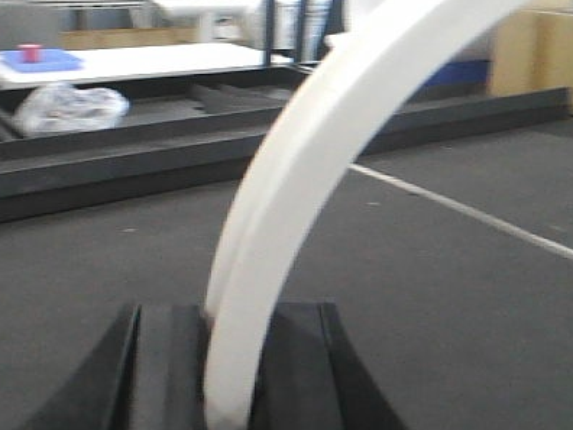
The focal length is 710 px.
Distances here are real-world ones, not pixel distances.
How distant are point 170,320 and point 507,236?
39.08 inches

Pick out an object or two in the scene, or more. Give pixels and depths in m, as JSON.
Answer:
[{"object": "curved white strap", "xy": [347, 77], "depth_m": 0.096}]

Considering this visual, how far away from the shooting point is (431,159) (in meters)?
1.37

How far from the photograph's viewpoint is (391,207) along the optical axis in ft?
3.71

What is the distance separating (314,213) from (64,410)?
0.128 feet

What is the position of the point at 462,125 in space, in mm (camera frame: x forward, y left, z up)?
(1465, -351, 182)

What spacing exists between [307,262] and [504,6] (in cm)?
85.8

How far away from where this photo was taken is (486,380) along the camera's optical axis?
28.87 inches

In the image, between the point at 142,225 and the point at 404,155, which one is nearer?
the point at 142,225

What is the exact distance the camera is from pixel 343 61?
0.10 metres

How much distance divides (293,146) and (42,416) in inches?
1.78

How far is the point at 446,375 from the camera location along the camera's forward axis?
73.6 cm

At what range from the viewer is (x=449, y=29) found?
93 mm

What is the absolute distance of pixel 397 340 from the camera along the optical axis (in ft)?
2.60

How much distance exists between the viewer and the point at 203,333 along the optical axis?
0.340ft

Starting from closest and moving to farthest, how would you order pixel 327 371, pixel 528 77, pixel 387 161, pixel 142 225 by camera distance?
pixel 327 371 < pixel 142 225 < pixel 387 161 < pixel 528 77

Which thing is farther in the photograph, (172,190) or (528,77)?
(528,77)

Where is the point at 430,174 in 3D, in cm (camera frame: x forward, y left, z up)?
(128.0, -25.0, 7.2)
